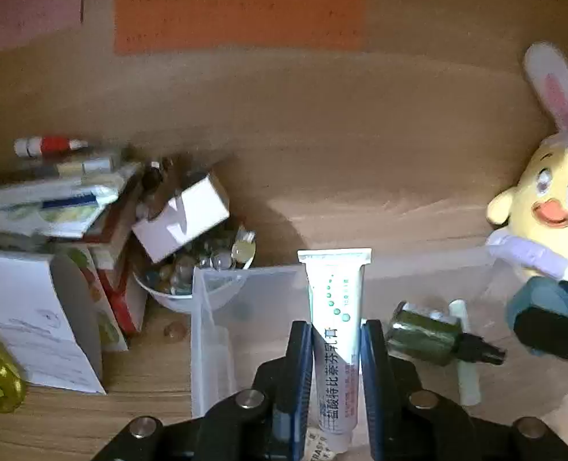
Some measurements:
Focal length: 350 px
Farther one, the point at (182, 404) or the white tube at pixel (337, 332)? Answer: the point at (182, 404)
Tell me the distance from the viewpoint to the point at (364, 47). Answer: 10.6 inches
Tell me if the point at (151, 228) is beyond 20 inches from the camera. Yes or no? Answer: no
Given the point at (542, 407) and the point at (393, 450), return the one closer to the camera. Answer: the point at (393, 450)
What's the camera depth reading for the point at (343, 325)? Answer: 4.6 inches
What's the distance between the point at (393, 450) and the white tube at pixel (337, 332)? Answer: 2.3 inches
